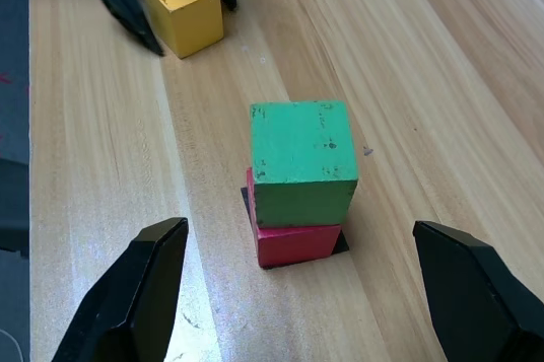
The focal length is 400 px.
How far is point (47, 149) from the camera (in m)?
0.26
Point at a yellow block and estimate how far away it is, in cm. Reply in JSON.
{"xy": [184, 3], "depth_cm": 26.8}
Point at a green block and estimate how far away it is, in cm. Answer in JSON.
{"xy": [306, 172], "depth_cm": 15.4}
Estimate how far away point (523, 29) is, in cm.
31.7
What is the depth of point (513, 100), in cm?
28.1
